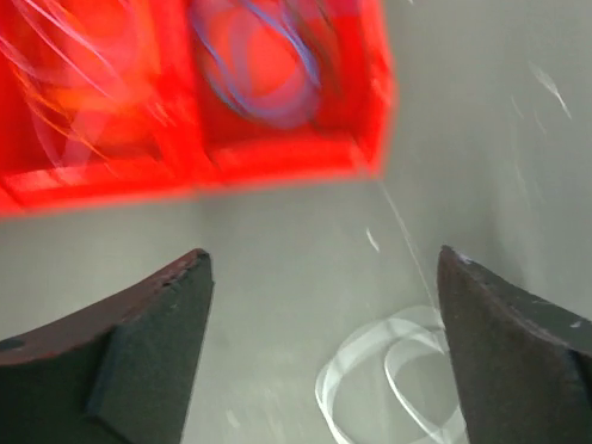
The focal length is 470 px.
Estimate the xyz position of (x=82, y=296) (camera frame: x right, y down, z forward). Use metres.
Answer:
(-0.146, 0.051, 0.329)

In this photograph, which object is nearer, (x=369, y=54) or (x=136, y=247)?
(x=369, y=54)

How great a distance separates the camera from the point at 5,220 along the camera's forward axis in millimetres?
325

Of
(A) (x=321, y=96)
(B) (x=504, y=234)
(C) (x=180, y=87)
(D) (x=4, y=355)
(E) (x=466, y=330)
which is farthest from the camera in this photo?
(B) (x=504, y=234)

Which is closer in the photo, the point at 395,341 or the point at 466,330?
the point at 466,330

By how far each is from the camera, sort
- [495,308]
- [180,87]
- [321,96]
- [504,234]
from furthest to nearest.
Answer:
[504,234] > [321,96] > [180,87] > [495,308]

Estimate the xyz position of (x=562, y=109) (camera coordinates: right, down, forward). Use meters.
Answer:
(0.204, -0.086, 0.340)

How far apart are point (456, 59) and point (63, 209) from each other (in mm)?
301

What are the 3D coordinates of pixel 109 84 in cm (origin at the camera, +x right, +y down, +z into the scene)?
(-12.8, -9.5, 32.0)

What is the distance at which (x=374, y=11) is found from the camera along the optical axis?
0.833ft

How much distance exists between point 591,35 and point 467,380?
0.342 metres

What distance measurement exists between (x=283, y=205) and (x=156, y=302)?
9.10 inches

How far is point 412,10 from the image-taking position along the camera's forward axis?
33.3 centimetres

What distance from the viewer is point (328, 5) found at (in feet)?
0.986

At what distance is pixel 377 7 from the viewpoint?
0.836 ft

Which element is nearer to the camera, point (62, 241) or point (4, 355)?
point (4, 355)

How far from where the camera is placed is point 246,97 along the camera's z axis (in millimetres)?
320

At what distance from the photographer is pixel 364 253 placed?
0.337 meters

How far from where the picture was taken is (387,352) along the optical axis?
0.340m

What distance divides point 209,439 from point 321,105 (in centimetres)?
24.7

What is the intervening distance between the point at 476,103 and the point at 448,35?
5.5cm

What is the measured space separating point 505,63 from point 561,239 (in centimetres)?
14.0

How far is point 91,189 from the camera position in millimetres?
288
